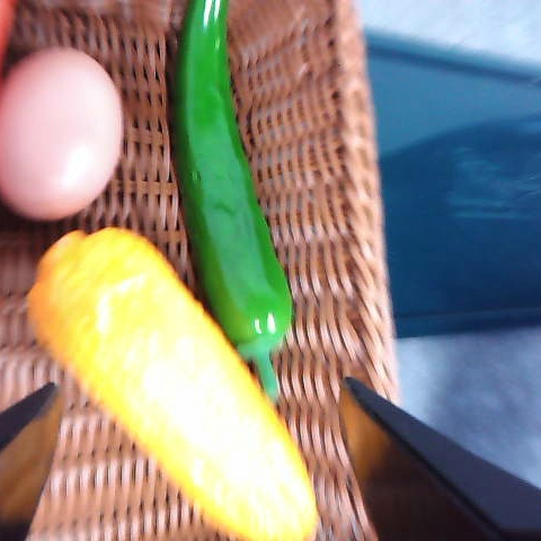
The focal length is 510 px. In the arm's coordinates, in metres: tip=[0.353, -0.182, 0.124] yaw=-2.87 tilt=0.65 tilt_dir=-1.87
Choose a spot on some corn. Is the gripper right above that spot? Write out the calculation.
Corn: at (171, 379)
Where the gripper would land: (157, 387)
Gap right in the picture ≈ 0.005 m
Gap up in the picture ≈ 0.002 m
Picture right, in the arm's axes = (cos(yaw), sin(yaw)) = (cos(-2.87), sin(-2.87)) = (-0.963, -0.268)
Picture up, in the arm's axes = (-sin(yaw), cos(yaw)) = (0.268, -0.963)
Move = gap right × picture right + gap up × picture up = 0.005 × (-0.963, -0.268) + 0.002 × (0.268, -0.963) = (-0.004, -0.003) m
Target = tip + move = (0.353, -0.182) + (-0.004, -0.003) = (0.349, -0.185) m
Length of the move = √((-0.004)² + (-0.003)²) = 0.005 m
Lined up (within 0.02 m)? 0.005 < 0.02, so yes
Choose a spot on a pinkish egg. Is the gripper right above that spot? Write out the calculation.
Pinkish egg: at (55, 131)
Where the gripper would land: (157, 387)
Gap right in the picture ≈ -0.034 m
Gap up in the picture ≈ 0.080 m
Picture right, in the arm's axes = (cos(yaw), sin(yaw)) = (cos(-2.87), sin(-2.87)) = (-0.963, -0.268)
Picture up, in the arm's axes = (-sin(yaw), cos(yaw)) = (0.268, -0.963)
Move = gap right × picture right + gap up × picture up = -0.034 × (-0.963, -0.268) + 0.080 × (0.268, -0.963) = (0.054, -0.068) m
Target = tip + move = (0.353, -0.182) + (0.054, -0.068) = (0.407, -0.250) m
Length of the move = √(0.054² + (-0.068)²) = 0.087 m
Lined up (within 0.02 m)? 0.087 ≥ 0.02, so no
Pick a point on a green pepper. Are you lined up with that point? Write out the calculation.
Green pepper: at (229, 215)
Where the gripper would land: (157, 387)
Gap right in the picture ≈ 0.032 m
Gap up in the picture ≈ 0.062 m
Picture right, in the arm's axes = (cos(yaw), sin(yaw)) = (cos(-2.87), sin(-2.87)) = (-0.963, -0.268)
Picture up, in the arm's axes = (-sin(yaw), cos(yaw)) = (0.268, -0.963)
Move = gap right × picture right + gap up × picture up = 0.032 × (-0.963, -0.268) + 0.062 × (0.268, -0.963) = (-0.014, -0.068) m
Target = tip + move = (0.353, -0.182) + (-0.014, -0.068) = (0.339, -0.250) m
Length of the move = √((-0.014)² + (-0.068)²) = 0.069 m
Lined up (within 0.02 m)? 0.069 ≥ 0.02, so no
